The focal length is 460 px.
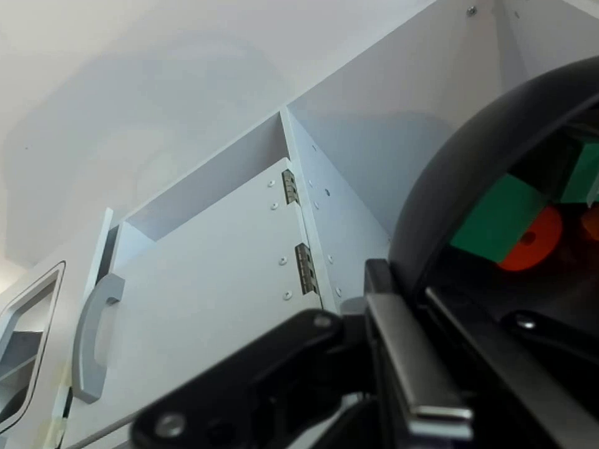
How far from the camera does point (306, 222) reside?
0.355 meters

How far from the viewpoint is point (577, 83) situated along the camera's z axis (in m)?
0.113

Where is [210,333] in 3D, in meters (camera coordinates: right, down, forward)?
(-0.064, 0.079, 0.329)

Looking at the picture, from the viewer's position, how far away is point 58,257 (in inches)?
22.65

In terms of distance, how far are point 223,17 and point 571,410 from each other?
0.508 metres

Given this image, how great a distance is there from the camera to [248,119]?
1.905ft

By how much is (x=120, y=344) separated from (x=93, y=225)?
0.223 metres

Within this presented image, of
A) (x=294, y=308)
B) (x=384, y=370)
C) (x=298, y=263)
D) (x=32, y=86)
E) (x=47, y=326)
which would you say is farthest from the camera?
(x=32, y=86)

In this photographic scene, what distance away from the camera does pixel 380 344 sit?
106mm

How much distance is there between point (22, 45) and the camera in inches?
19.38

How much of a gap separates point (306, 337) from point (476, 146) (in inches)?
2.73

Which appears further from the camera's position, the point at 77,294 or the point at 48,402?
the point at 77,294

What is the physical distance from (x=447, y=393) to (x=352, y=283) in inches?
10.56

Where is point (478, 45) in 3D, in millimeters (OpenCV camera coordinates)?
(189, -189, 480)

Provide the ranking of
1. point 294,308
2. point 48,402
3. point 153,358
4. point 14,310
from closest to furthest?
point 294,308 → point 153,358 → point 48,402 → point 14,310

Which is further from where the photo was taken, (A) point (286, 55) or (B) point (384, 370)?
(A) point (286, 55)

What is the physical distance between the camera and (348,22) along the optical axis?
51.7 centimetres

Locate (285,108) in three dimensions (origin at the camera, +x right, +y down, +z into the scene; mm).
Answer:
(-15, -126, 494)

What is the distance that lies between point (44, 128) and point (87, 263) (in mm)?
181

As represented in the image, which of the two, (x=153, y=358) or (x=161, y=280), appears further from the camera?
(x=161, y=280)

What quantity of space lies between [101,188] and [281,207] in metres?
0.356

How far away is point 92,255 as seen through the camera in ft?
1.667

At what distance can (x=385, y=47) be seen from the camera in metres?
0.471
